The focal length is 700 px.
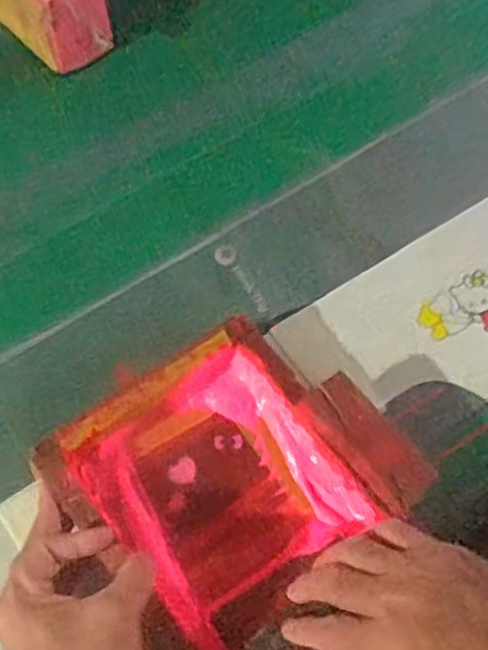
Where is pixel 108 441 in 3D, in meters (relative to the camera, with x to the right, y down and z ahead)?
(-0.108, 0.093, 0.547)

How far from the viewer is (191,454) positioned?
55.5 cm

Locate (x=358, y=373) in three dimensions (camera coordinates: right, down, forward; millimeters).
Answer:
(96, 42, 605)

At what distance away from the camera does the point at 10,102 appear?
2.332ft

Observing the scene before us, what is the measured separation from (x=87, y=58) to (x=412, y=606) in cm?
59.0

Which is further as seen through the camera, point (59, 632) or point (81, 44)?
point (81, 44)

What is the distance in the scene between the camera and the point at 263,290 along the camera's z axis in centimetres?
63.9

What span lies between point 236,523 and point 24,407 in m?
0.197

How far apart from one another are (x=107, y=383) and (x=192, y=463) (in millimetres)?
98

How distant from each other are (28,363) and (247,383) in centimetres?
18.6

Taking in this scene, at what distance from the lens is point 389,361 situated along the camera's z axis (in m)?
0.613

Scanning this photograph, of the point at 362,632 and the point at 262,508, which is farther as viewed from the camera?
the point at 262,508

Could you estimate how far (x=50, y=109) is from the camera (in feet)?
2.357

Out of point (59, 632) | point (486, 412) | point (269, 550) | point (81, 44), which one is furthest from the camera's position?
point (81, 44)

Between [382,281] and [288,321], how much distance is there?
0.323ft

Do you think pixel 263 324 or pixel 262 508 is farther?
pixel 263 324

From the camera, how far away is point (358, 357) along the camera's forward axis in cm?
61.2

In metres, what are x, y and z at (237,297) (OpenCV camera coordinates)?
(-0.007, -0.024, 0.629)

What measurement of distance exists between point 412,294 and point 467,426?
127 mm

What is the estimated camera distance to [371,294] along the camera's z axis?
638mm

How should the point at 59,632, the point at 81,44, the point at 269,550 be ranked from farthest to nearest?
the point at 81,44 → the point at 269,550 → the point at 59,632

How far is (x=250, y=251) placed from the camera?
65.7 cm

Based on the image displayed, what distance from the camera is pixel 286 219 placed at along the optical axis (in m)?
0.669
